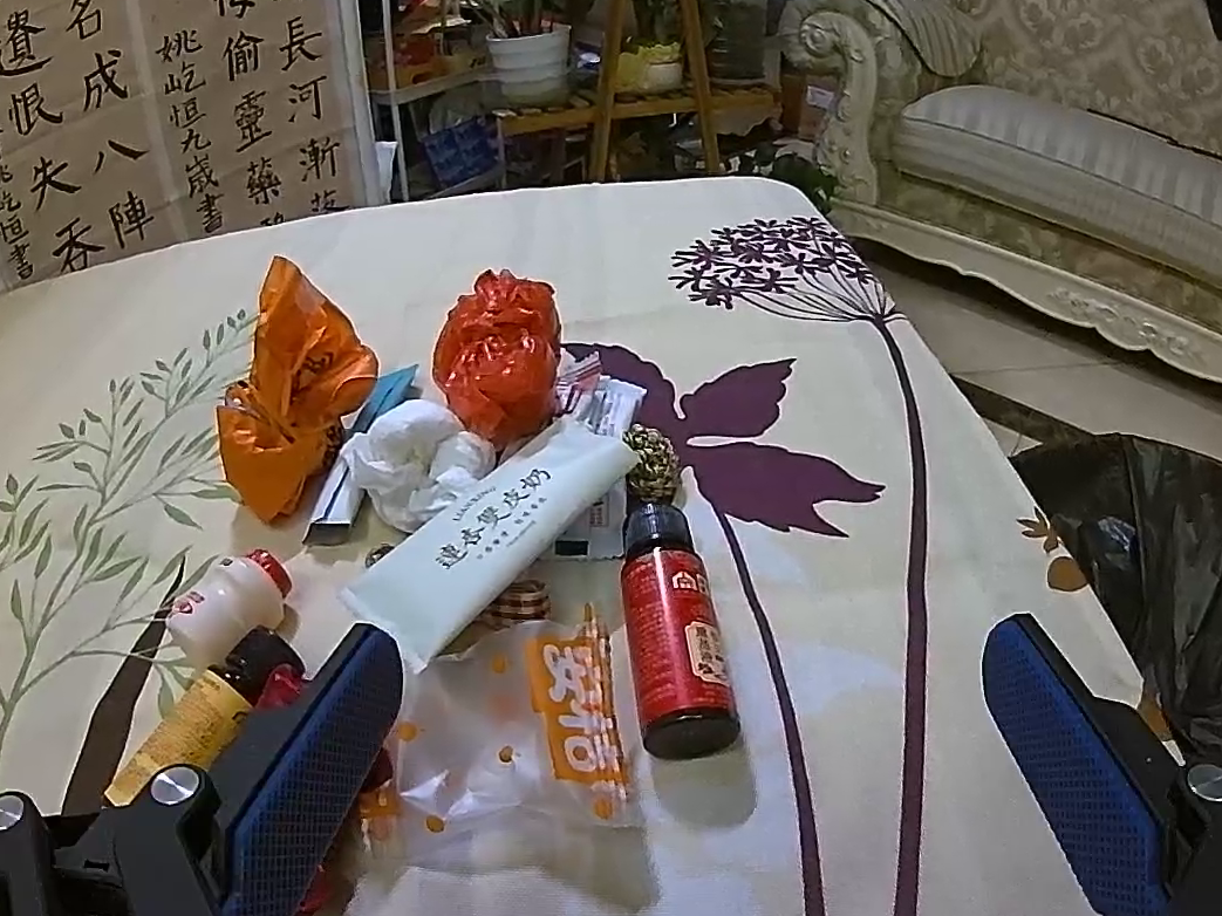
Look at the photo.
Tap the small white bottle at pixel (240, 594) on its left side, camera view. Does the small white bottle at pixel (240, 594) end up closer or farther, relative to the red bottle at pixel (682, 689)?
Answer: closer
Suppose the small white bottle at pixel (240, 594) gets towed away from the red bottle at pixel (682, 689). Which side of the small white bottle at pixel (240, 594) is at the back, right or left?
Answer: right
